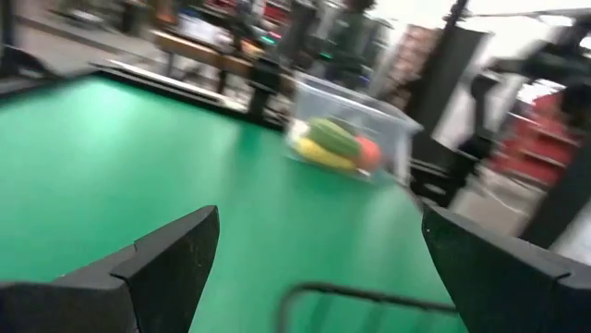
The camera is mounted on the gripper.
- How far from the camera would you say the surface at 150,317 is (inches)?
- Depth: 2.6 inches.
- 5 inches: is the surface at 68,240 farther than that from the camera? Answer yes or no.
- Yes.
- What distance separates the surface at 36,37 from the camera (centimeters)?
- I'd estimate 345.8 centimeters.
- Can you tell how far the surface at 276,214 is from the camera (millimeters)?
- Depth: 415 millimeters.
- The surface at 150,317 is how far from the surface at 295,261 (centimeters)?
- Best guess: 28.8 centimeters.
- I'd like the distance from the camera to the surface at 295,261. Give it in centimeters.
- Somewhere near 34.3 centimeters.
